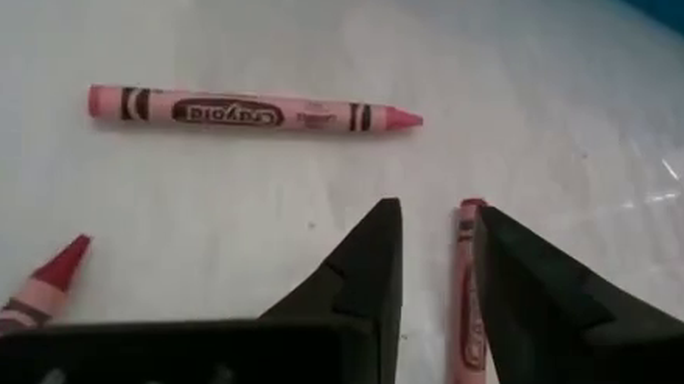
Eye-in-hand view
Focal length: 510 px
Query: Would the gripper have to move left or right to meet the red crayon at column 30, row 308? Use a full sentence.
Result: The lateral correction needed for the red crayon at column 30, row 308 is to the left.
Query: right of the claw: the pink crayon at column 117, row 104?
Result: No
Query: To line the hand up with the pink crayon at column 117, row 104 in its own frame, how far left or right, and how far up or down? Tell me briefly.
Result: Go 8.1 cm left and 2.0 cm up.
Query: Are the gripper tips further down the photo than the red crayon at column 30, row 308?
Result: No.
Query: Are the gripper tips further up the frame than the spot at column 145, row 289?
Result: Yes.
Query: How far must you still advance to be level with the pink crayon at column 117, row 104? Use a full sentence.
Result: The forward distance from the fingertips along the gripper's pointing direction to the pink crayon at column 117, row 104 is 2.4 cm.
